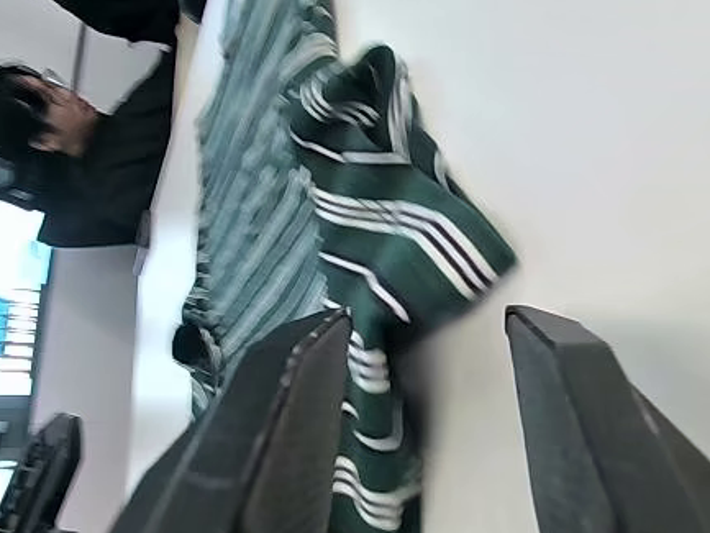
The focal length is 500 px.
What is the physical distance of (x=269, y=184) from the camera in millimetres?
294

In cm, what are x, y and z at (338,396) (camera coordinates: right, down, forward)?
(-0.3, 2.3, 8.7)

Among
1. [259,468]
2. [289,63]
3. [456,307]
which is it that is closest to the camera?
[259,468]

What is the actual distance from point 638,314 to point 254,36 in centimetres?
33.0

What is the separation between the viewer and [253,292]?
30.0cm

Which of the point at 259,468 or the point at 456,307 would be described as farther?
the point at 456,307

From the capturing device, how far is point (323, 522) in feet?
0.249

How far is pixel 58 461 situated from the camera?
35.3 cm

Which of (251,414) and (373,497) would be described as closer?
(251,414)

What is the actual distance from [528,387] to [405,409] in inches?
3.11

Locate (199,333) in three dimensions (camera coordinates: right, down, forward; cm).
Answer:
(-11.4, 5.1, 38.2)

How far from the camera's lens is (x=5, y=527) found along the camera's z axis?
1.109 ft

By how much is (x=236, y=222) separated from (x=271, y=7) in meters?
0.132

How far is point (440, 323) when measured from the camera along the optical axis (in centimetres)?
14.5

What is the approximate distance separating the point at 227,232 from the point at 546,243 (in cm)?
27.6

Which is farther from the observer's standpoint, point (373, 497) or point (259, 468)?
point (373, 497)

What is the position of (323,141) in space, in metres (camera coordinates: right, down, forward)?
(-0.011, -0.045, 0.187)

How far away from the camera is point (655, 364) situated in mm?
89

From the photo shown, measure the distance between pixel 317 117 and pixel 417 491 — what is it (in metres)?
0.135

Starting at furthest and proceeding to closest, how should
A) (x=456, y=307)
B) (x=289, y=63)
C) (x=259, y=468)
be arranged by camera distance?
(x=289, y=63) → (x=456, y=307) → (x=259, y=468)

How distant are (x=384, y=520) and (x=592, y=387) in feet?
0.325

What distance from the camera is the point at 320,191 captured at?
0.181 meters

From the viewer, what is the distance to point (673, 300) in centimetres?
8.8
